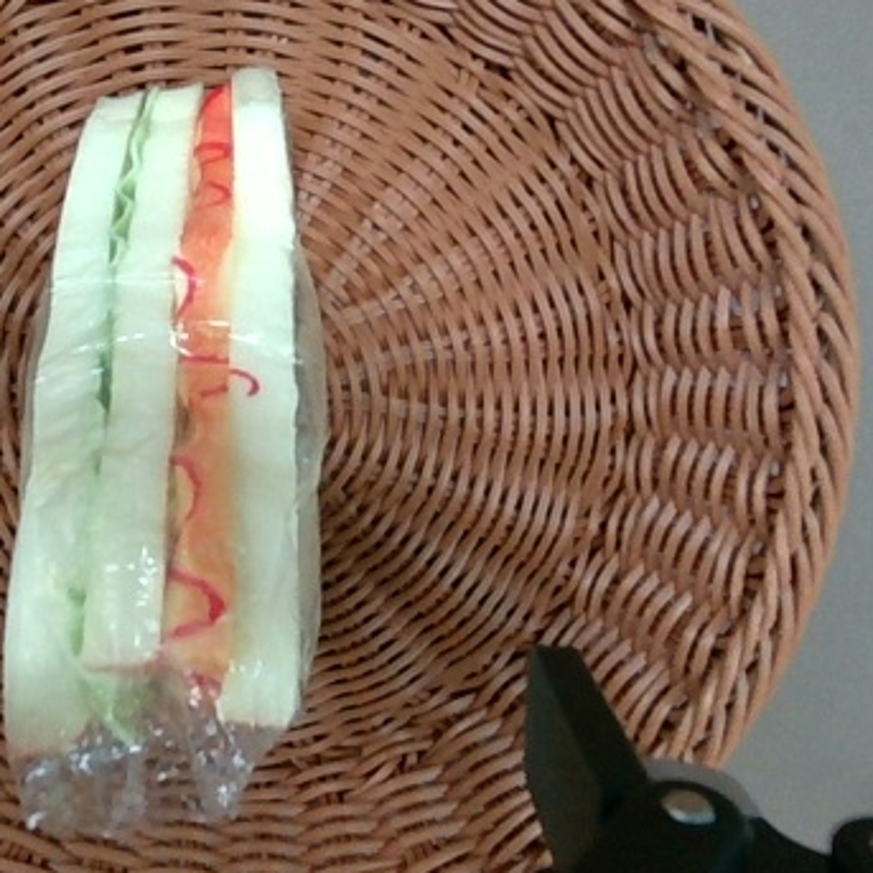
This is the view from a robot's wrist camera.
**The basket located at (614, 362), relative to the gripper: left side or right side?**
right

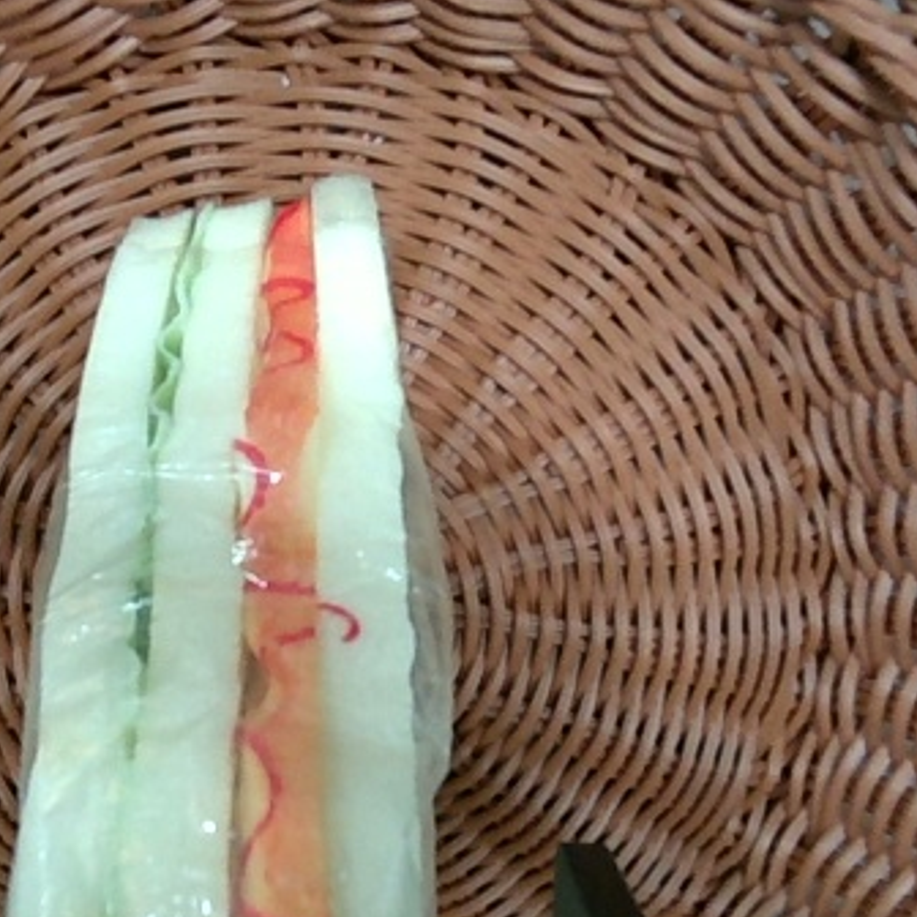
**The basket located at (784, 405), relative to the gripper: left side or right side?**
right

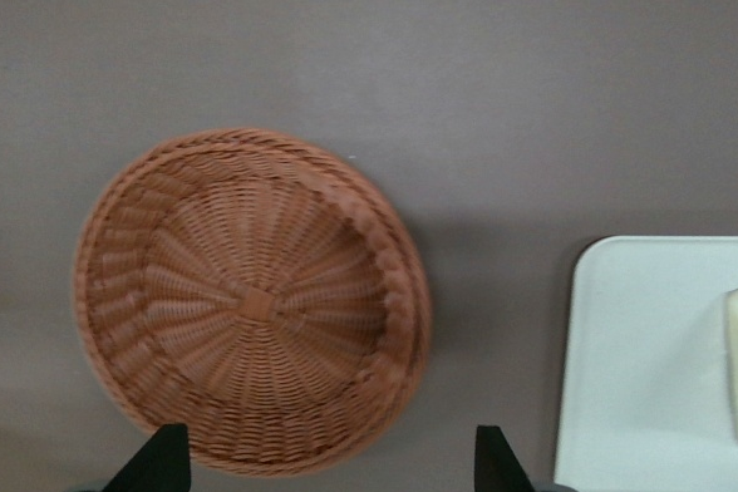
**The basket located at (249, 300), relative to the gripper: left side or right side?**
left

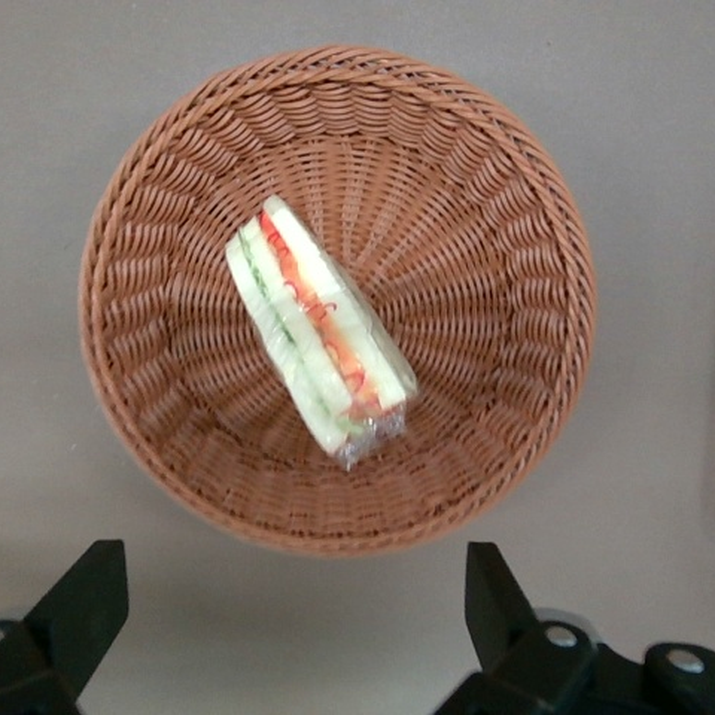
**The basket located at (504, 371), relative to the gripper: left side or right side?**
right

